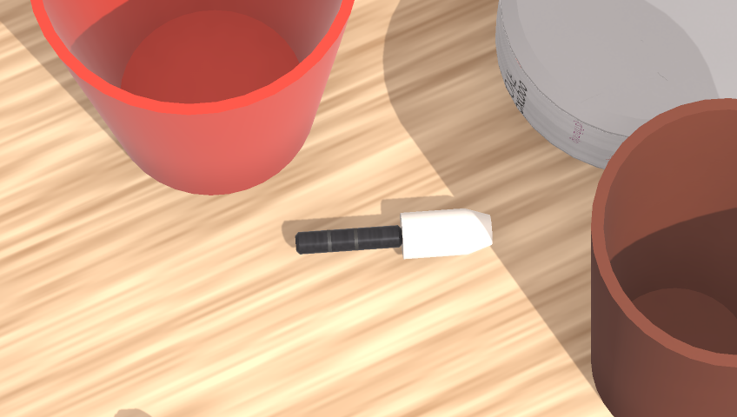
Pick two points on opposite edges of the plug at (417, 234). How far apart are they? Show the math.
Real size ~ 5.5 cm
Edges: (295, 243), (491, 229)
Size in pixels = sqrt((491 - 295)**2 + (243 - 229)**2) = 196 px
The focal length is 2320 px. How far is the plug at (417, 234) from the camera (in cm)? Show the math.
Depth = focal length * real size / size in pixels = 2320 * 5.5 / 196 = 65.1 cm
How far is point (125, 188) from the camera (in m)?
0.666
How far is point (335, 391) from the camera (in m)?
0.645
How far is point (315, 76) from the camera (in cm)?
59.6
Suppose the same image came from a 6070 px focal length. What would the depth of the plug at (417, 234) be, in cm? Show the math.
Depth = focal length * real size / size in pixels = 6070 * 5.5 / 196 = 170.3 cm
